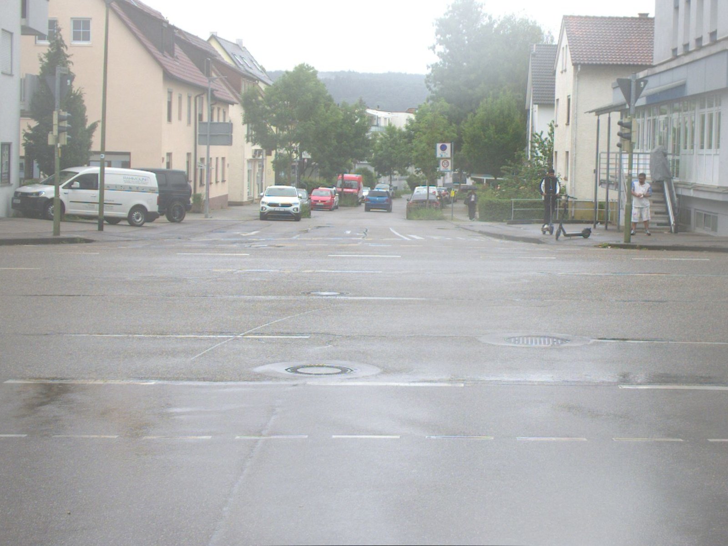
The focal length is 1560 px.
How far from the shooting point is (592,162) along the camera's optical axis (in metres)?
76.6

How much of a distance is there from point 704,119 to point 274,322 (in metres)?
29.6

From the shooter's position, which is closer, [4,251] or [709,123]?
[4,251]

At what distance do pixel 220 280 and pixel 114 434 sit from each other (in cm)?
1351

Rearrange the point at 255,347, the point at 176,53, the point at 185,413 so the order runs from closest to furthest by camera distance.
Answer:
the point at 185,413 → the point at 255,347 → the point at 176,53

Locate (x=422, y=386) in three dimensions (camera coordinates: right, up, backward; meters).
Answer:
(0.57, -1.09, -15.05)

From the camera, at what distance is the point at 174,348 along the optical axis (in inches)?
698

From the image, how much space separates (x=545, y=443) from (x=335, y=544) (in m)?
4.04

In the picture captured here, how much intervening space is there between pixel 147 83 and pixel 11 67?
21011mm

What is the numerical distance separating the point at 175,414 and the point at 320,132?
66.1m

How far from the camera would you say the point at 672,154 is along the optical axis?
1846 inches

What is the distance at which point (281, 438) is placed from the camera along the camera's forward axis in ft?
38.5

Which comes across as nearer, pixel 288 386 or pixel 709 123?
pixel 288 386

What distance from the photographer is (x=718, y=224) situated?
44.2m

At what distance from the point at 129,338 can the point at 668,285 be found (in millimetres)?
10269

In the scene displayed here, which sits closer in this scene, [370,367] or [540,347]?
[370,367]

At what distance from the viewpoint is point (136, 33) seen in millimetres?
68327

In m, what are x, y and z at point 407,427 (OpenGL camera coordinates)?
(0.34, -1.22, -12.33)

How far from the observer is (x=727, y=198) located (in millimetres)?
40763

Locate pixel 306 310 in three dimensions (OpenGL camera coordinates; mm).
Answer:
(-787, -502, -21259)

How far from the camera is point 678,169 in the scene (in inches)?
1841

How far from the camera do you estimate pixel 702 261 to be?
3009 centimetres

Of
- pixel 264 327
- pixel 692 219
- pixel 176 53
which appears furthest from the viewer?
pixel 176 53
